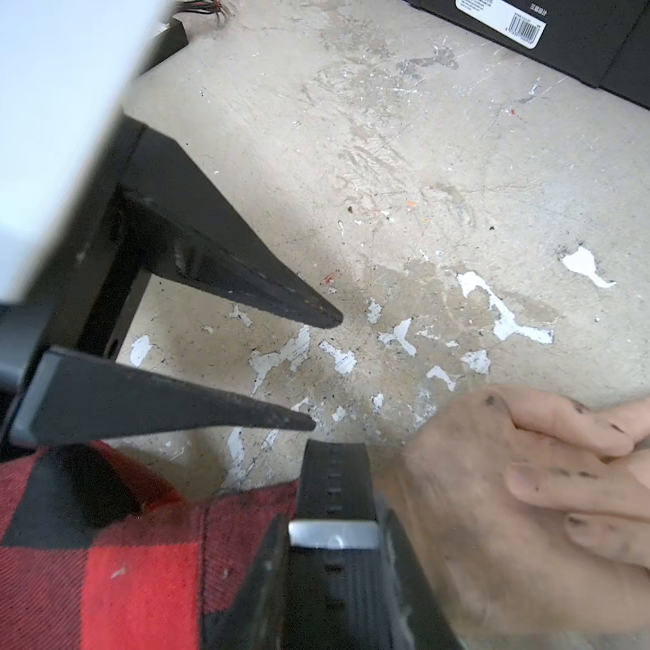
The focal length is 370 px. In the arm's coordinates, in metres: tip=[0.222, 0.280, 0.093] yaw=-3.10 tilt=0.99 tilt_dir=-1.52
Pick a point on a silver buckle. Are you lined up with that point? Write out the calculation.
Silver buckle: at (332, 533)
Where the gripper would land if it went straight down: (330, 532)
Error right in the image ≈ 0.001 m
Error up in the image ≈ -0.001 m
Image right, in the arm's axes = (cos(yaw), sin(yaw)) = (cos(-3.10), sin(-3.10)) = (-0.999, -0.042)
Image up, in the arm's axes = (-sin(yaw), cos(yaw)) = (0.042, -0.999)
Move = error right * image right + error up * image up = 0.001 * (-0.999, -0.042) + (-0.001) * (0.042, -0.999) = (-0.001, 0.001) m
Goal = tip + move = (0.222, 0.280) + (-0.001, 0.001) = (0.221, 0.281) m
Length of the move = sqrt((-0.001)^2 + 0.001^2) = 0.001 m
Lined up (within 0.02 m)? 0.001 < 0.02, so yes
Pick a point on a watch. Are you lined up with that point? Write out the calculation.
Watch: at (335, 490)
Where the gripper would land if it went straight down: (330, 532)
Error right in the image ≈ 0.001 m
Error up in the image ≈ 0.009 m
Image right, in the arm's axes = (cos(yaw), sin(yaw)) = (cos(-3.10), sin(-3.10)) = (-0.999, -0.042)
Image up, in the arm's axes = (-sin(yaw), cos(yaw)) = (0.042, -0.999)
Move = error right * image right + error up * image up = 0.001 * (-0.999, -0.042) + 0.009 * (0.042, -0.999) = (-0.001, -0.009) m
Goal = tip + move = (0.222, 0.280) + (-0.001, -0.009) = (0.221, 0.271) m
Length of the move = sqrt((-0.001)^2 + (-0.009)^2) = 0.009 m
Lined up (within 0.02 m)? 0.009 < 0.02, so yes
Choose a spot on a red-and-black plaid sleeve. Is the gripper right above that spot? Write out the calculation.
Red-and-black plaid sleeve: at (38, 562)
Where the gripper would land if it went straight down: (330, 532)
Error right in the image ≈ -0.084 m
Error up in the image ≈ -0.007 m
Image right, in the arm's axes = (cos(yaw), sin(yaw)) = (cos(-3.10), sin(-3.10)) = (-0.999, -0.042)
Image up, in the arm's axes = (-sin(yaw), cos(yaw)) = (0.042, -0.999)
Move = error right * image right + error up * image up = -0.084 * (-0.999, -0.042) + (-0.007) * (0.042, -0.999) = (0.084, 0.011) m
Goal = tip + move = (0.222, 0.280) + (0.084, 0.011) = (0.306, 0.291) m
Length of the move = sqrt(0.084^2 + 0.011^2) = 0.085 m
Lined up (within 0.02 m)? 0.085 >= 0.02, so no
